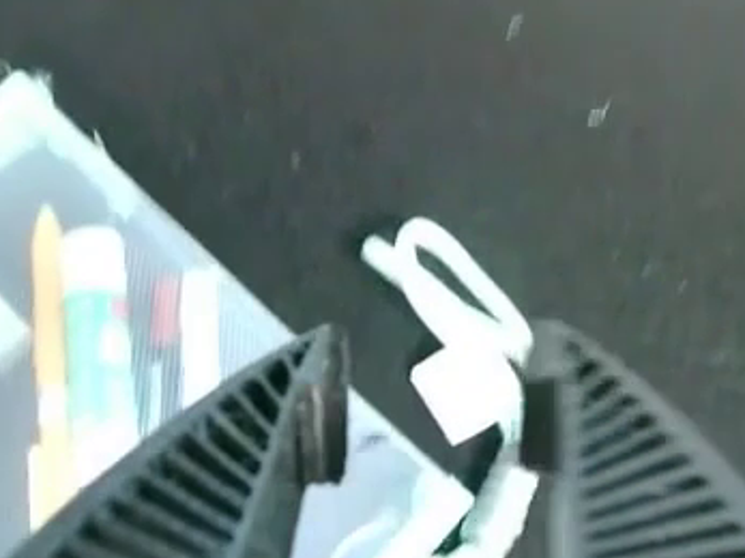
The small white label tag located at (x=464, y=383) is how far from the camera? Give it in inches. 13
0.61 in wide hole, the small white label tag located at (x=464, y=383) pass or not No
